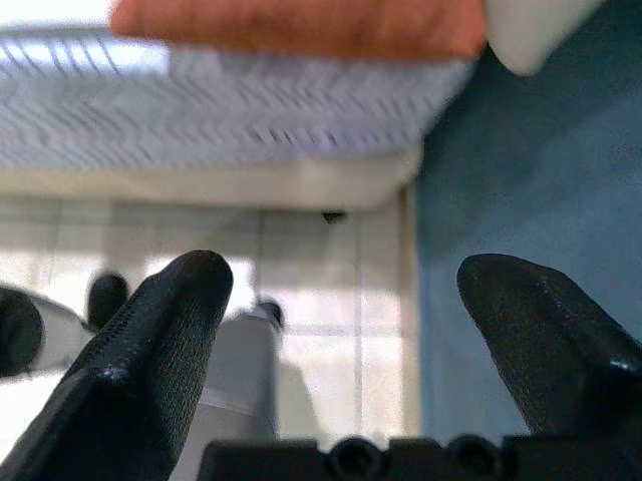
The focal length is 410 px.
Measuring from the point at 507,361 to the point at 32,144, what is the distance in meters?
0.505

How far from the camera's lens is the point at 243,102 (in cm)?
37.3

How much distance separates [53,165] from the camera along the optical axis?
18.74 inches

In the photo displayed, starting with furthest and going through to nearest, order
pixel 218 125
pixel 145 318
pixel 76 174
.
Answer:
pixel 76 174
pixel 218 125
pixel 145 318

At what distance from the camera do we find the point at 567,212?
36.1 centimetres

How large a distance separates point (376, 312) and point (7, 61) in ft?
1.885

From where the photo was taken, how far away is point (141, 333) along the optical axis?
6.5 centimetres

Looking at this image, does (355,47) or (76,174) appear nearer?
(355,47)

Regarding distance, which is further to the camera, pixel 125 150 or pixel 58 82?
pixel 125 150

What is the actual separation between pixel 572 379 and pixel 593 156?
0.339 metres

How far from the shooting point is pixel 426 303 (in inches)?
24.61

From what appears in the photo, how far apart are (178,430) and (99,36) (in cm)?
34.2

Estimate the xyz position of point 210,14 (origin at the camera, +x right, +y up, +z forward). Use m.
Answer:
(-0.070, 0.138, 0.249)

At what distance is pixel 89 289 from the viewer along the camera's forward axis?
25.83 inches

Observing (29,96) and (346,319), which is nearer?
(29,96)

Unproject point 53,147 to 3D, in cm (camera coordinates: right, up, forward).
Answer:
(-29.1, 9.8, 43.6)

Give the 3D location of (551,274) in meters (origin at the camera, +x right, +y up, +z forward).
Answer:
(0.046, -0.007, 0.081)

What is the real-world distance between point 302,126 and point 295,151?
0.174ft

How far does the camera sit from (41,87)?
0.347 metres

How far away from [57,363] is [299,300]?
0.348 metres

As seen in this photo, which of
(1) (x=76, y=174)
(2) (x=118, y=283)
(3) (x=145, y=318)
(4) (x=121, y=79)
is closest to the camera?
(3) (x=145, y=318)

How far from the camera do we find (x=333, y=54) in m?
0.290

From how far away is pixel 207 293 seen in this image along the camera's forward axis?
8.8 centimetres
